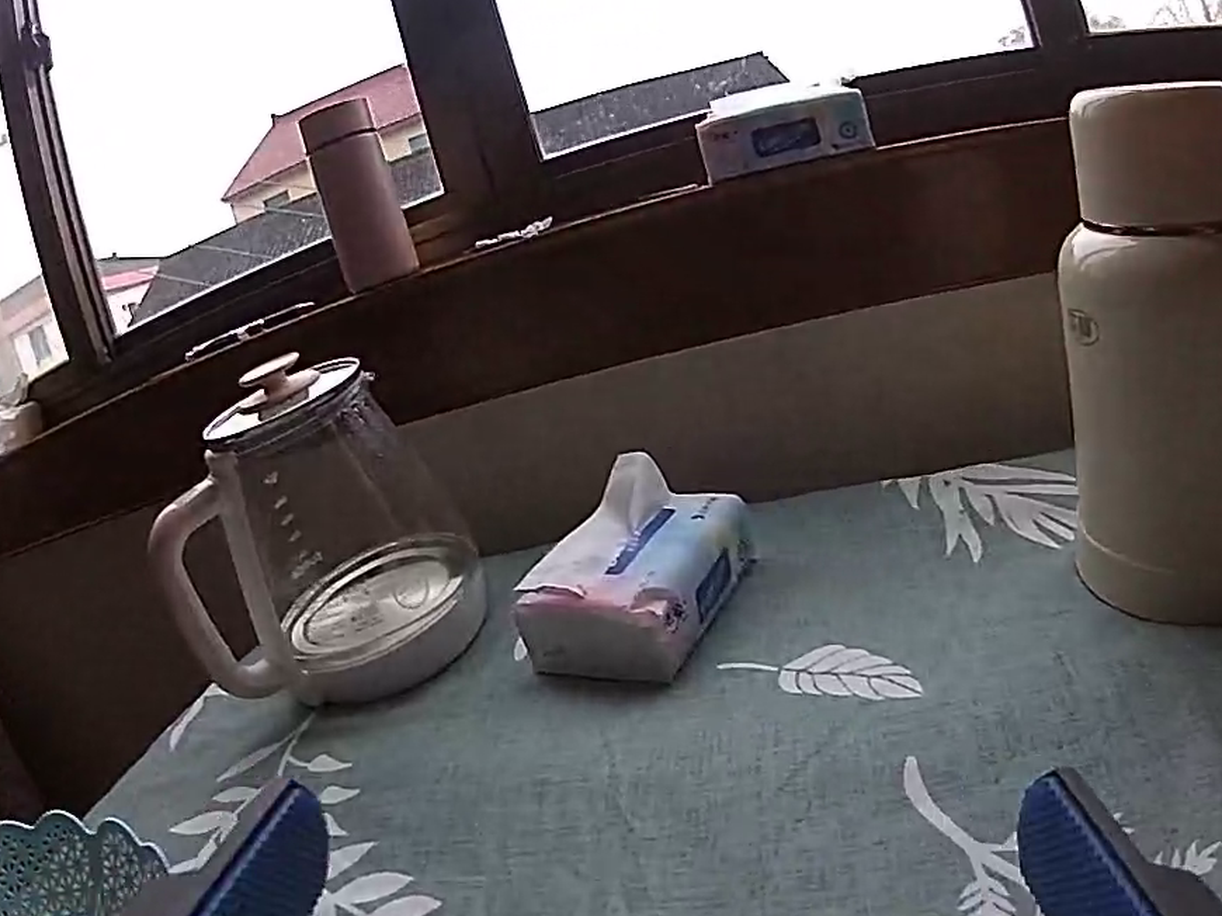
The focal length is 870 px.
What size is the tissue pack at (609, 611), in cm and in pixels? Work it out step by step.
Physical span ≈ 12.9 cm
Opposite edges: (565, 674), (690, 496)
Span in pixels = √((690 - 565)² + (674 - 496)²) = 218 px
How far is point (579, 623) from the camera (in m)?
0.447
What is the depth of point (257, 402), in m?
0.469
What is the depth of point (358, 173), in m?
0.630
